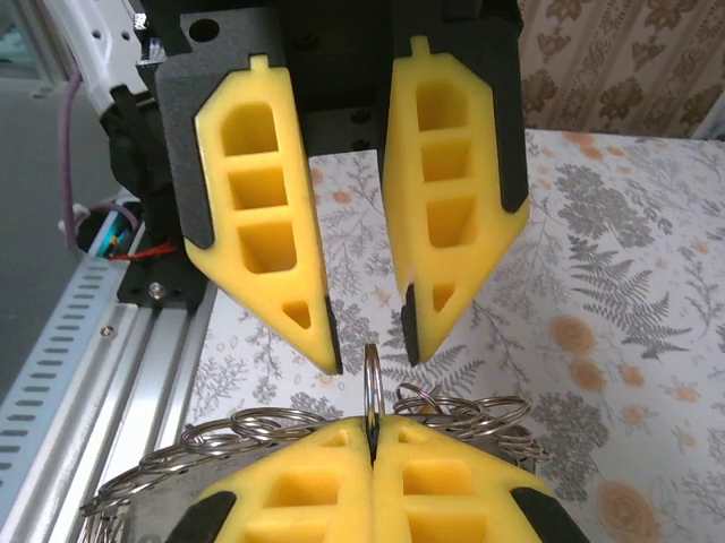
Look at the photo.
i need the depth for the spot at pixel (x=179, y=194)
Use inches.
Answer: Approximately 3.4 in.
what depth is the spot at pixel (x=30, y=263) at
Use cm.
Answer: Approximately 40.4 cm.
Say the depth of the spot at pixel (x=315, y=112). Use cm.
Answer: Approximately 12.8 cm.
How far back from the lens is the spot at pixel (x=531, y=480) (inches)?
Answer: Approximately 2.6 in.
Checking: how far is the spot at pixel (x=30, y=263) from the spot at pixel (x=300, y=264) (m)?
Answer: Approximately 0.434 m.
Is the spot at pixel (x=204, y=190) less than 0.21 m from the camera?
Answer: Yes.
